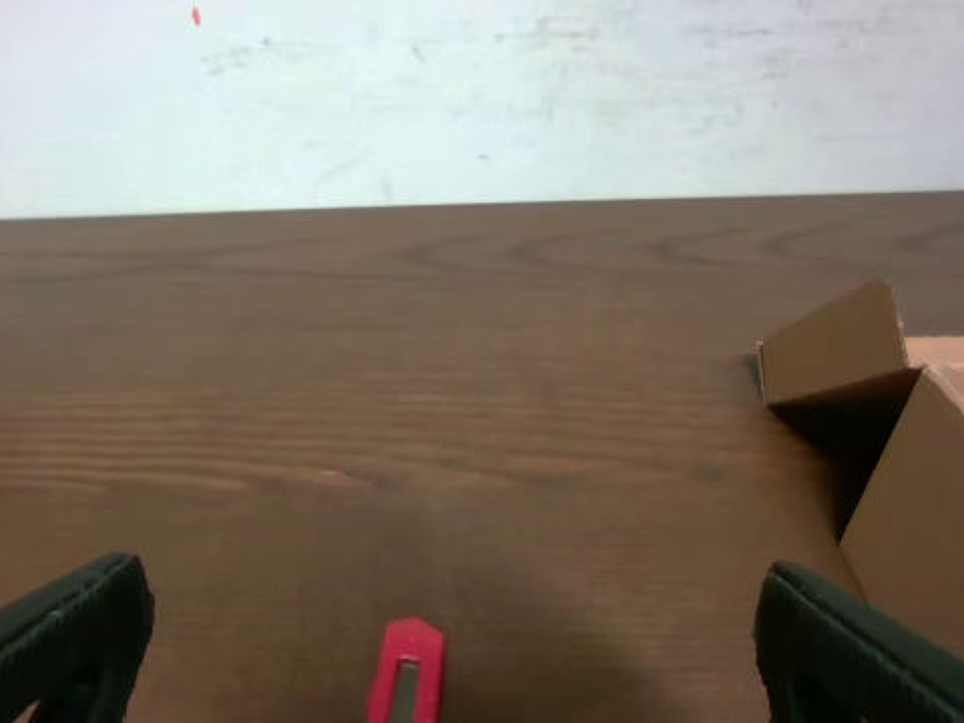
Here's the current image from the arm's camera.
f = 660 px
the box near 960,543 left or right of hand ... Right
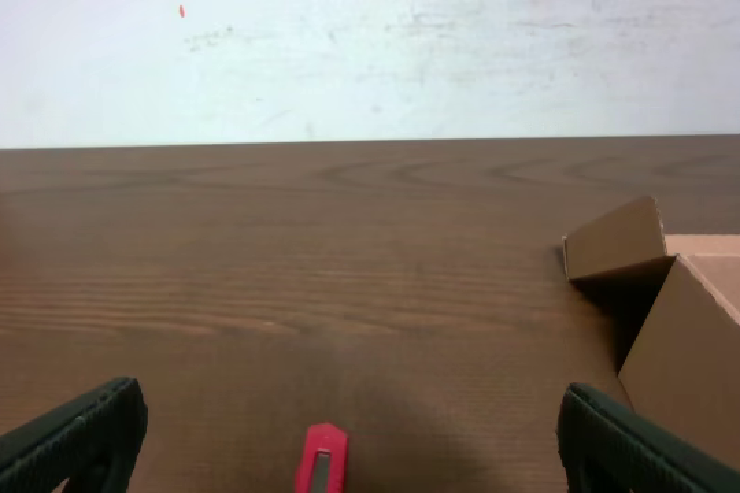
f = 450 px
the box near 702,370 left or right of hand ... Right
